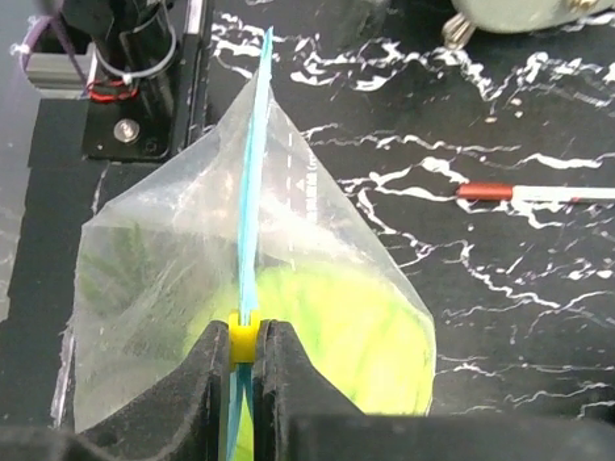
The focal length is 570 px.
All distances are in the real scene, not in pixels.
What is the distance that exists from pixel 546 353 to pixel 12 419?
0.369m

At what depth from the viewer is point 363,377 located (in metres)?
0.184

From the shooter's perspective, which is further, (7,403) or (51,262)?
(51,262)

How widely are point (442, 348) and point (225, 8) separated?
0.340 meters

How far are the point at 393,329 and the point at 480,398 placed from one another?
8.86 inches

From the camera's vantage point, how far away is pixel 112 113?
455 mm

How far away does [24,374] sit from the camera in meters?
0.378

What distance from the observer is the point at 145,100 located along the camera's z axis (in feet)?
1.510

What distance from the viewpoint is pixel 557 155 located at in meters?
0.461

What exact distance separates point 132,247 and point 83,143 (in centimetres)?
28.0

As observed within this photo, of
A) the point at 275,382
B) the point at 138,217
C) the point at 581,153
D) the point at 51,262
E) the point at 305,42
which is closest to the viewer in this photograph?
the point at 275,382

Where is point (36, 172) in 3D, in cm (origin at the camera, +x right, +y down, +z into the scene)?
(-21.3, -4.5, 43.9)

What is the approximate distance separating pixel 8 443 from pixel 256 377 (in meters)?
0.088

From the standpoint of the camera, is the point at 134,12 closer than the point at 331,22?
Yes

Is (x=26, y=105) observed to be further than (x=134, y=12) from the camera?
Yes

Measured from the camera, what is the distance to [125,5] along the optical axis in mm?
372

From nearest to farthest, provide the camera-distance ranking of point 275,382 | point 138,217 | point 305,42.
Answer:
point 275,382
point 138,217
point 305,42

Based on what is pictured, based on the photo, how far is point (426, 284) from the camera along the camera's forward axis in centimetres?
41.5

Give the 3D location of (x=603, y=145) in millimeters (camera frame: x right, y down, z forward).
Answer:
(234, -67, 466)

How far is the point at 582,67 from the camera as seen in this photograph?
1.623ft

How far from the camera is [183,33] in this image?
491mm

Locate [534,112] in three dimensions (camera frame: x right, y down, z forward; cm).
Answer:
(18.3, -9.5, 47.6)

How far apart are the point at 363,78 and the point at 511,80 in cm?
12.3
